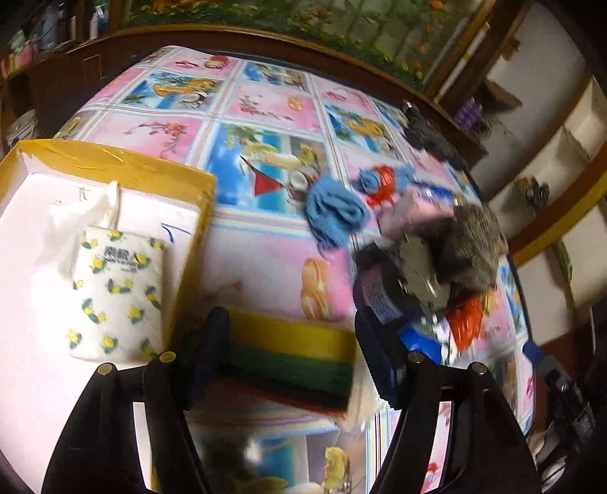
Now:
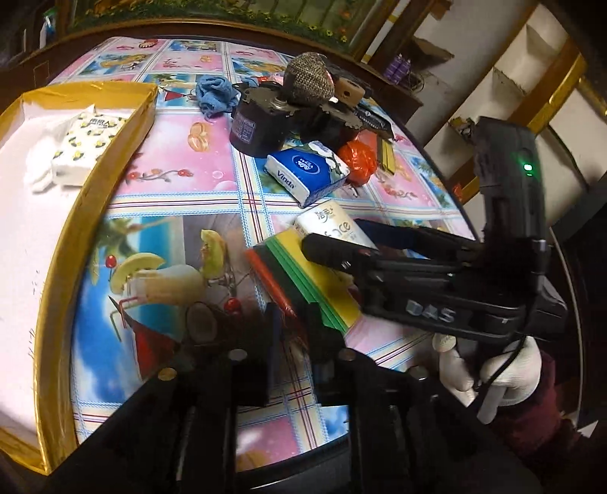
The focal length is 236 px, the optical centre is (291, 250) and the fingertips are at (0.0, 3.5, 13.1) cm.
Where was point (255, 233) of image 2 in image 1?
[375, 439]
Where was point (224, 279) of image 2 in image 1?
[342, 488]
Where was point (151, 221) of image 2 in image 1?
[272, 445]
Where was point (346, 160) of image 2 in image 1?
[458, 341]
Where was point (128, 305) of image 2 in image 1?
out of view
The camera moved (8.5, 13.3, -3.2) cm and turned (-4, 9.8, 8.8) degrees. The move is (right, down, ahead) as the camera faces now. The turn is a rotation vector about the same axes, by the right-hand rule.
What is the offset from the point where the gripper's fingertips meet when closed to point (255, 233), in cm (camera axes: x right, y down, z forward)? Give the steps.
In image 1: (375, 439)
Lens distortion: too large to triangulate
Depth ≈ 17.4 cm
Right of the camera = (x - centre x) · depth / focal length = (255 - 291) · 17.4 / 236 = -2.7 cm
Down from the camera = (y - centre y) · depth / focal length = (233 - 250) · 17.4 / 236 = -1.3 cm
Offset = (right, down, depth) - fingertips = (-2.7, -1.3, 17.4) - (0.0, 3.5, 13.1) = (-2.7, -4.8, 4.3) cm
Is that point where the fingertips would close? no
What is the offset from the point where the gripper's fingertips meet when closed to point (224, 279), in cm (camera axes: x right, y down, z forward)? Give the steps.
In image 1: (342, 488)
Lens distortion: too large to triangulate
Depth ≈ 14.7 cm
Right of the camera ≈ -4.3 cm
Down from the camera ≈ 1.9 cm
Offset = (right, down, depth) - fingertips = (-4.3, 1.9, 14.7) - (0.0, 3.5, 13.1) = (-4.3, -1.6, 1.6) cm
Is that point where the fingertips would close? no
